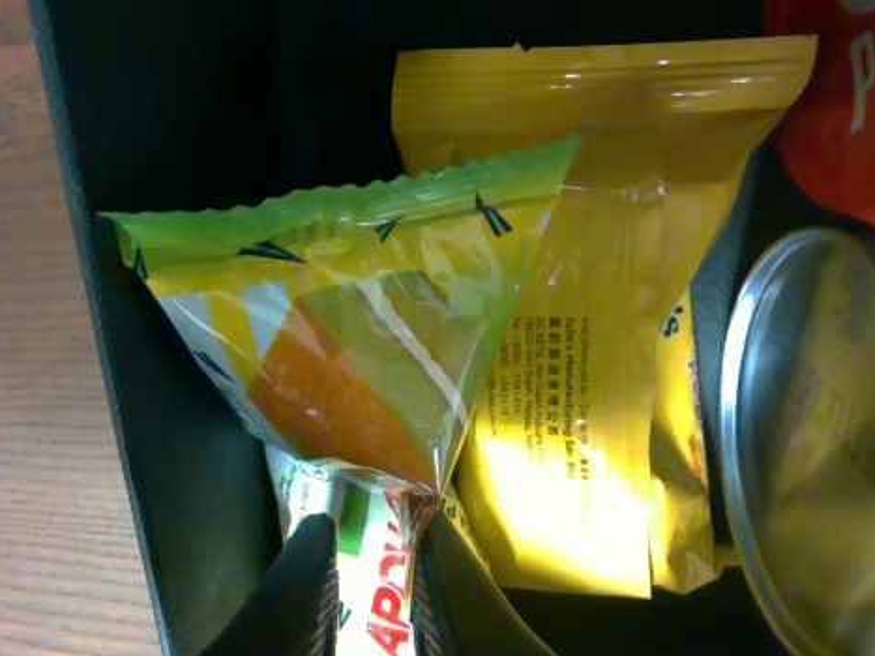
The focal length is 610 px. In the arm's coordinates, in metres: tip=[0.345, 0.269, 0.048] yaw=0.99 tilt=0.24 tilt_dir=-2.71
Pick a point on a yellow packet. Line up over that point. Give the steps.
Yellow packet: at (594, 321)
Spot straight below the gripper: (364, 557)
Offset right in the picture: about 0.034 m
Offset up in the picture: about 0.033 m
Picture right, in the arm's axes = (cos(yaw), sin(yaw)) = (cos(0.99), sin(0.99)) = (0.549, 0.836)
Picture up, in the arm's axes = (-sin(yaw), cos(yaw)) = (-0.836, 0.549)
Move = offset right * picture right + offset up * picture up = 0.034 * (0.549, 0.836) + 0.033 * (-0.836, 0.549) = (-0.009, 0.047) m
Goal = tip + move = (0.345, 0.269) + (-0.009, 0.047) = (0.336, 0.316) m
Distance to move = sqrt((-0.009)^2 + 0.047^2) = 0.048 m
Lined up to begin with (within 0.02 m)? 0.048 >= 0.02, so no
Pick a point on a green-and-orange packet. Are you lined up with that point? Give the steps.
Green-and-orange packet: at (355, 321)
Spot straight below the gripper: (364, 557)
Offset right in the picture: about 0.001 m
Offset up in the picture: about 0.042 m
Picture right, in the arm's axes = (cos(yaw), sin(yaw)) = (cos(0.99), sin(0.99)) = (0.549, 0.836)
Picture up, in the arm's axes = (-sin(yaw), cos(yaw)) = (-0.836, 0.549)
Move = offset right * picture right + offset up * picture up = 0.001 * (0.549, 0.836) + 0.042 * (-0.836, 0.549) = (-0.035, 0.024) m
Goal = tip + move = (0.345, 0.269) + (-0.035, 0.024) = (0.310, 0.293) m
Distance to move = sqrt((-0.035)^2 + 0.024^2) = 0.042 m
Lined up (within 0.02 m)? 0.042 >= 0.02, so no
